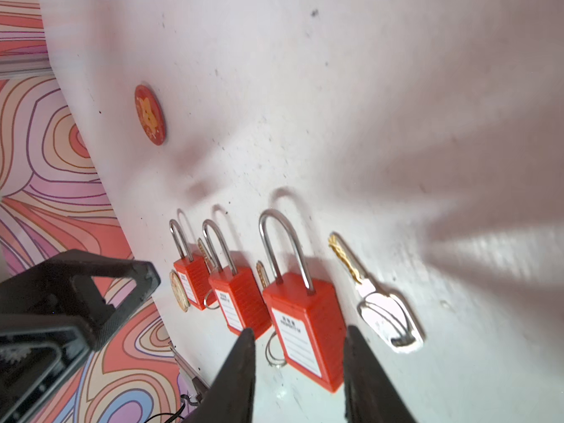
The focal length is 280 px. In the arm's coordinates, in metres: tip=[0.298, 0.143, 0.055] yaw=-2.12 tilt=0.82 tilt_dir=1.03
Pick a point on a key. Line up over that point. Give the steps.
Key: at (384, 312)
Going straight down, the gripper lands at: (366, 272)
Offset right in the image ≈ 0.011 m
Offset up in the image ≈ -0.014 m
Image right, in the arm's axes = (cos(yaw), sin(yaw)) = (cos(-2.12), sin(-2.12)) = (-0.522, -0.853)
Image up, in the arm's axes = (-sin(yaw), cos(yaw)) = (0.853, -0.522)
Move = offset right × image right + offset up × image up = 0.011 × (-0.522, -0.853) + (-0.014) × (0.853, -0.522) = (-0.018, -0.002) m
Target = tip + move = (0.298, 0.143) + (-0.018, -0.002) = (0.280, 0.141) m
Length of the move = √((-0.018)² + (-0.002)²) = 0.018 m
Lined up to begin with (within 0.02 m)? 0.018 < 0.02, so yes
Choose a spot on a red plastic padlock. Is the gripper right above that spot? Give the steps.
Red plastic padlock: at (191, 268)
Going straight down, the gripper lands at: (366, 272)
Offset right in the image ≈ -0.172 m
Offset up in the image ≈ -0.106 m
Image right, in the arm's axes = (cos(yaw), sin(yaw)) = (cos(-2.12), sin(-2.12)) = (-0.522, -0.853)
Image up, in the arm's axes = (-sin(yaw), cos(yaw)) = (0.853, -0.522)
Move = offset right × image right + offset up × image up = -0.172 × (-0.522, -0.853) + (-0.106) × (0.853, -0.522) = (-0.001, 0.202) m
Target = tip + move = (0.298, 0.143) + (-0.001, 0.202) = (0.297, 0.345) m
Length of the move = √((-0.001)² + 0.202²) = 0.202 m
Lined up (within 0.02 m)? 0.202 ≥ 0.02, so no
